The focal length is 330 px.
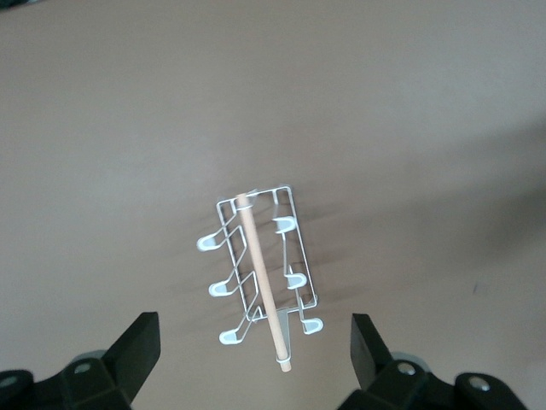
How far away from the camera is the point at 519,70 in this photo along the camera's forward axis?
0.558m

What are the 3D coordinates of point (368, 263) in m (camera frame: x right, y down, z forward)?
(0.171, 0.100, 0.606)

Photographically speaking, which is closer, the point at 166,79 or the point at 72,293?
the point at 166,79

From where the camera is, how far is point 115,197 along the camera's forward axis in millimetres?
596

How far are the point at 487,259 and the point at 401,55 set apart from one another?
397 millimetres

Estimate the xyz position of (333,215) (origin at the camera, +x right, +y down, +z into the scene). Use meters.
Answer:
(0.103, 0.013, 0.596)

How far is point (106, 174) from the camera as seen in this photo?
591mm

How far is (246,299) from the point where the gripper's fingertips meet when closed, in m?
0.468

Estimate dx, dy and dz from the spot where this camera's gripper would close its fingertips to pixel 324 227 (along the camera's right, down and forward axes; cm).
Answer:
(9.9, -2.8, 43.4)

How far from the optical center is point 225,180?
23.23 inches

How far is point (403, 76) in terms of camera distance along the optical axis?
0.562m

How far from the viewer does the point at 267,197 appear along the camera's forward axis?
0.590 metres

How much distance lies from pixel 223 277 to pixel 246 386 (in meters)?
0.225

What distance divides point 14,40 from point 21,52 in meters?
0.021

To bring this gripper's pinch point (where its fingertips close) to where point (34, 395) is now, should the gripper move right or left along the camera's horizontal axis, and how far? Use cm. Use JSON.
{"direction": "left", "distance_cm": 6.2}

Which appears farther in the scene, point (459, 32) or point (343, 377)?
point (343, 377)

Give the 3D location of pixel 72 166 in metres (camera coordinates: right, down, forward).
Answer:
(-0.364, -0.075, 0.590)

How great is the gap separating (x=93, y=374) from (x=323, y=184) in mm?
516

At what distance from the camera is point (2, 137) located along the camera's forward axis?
584 millimetres

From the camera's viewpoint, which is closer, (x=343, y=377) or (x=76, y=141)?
(x=76, y=141)

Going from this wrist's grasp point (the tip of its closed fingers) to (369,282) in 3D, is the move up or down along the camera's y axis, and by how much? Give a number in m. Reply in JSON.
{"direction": "down", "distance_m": 0.074}

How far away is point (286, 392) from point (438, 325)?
320mm

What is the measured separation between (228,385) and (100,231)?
383 millimetres

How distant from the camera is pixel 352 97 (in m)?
0.568

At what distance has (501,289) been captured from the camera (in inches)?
23.94
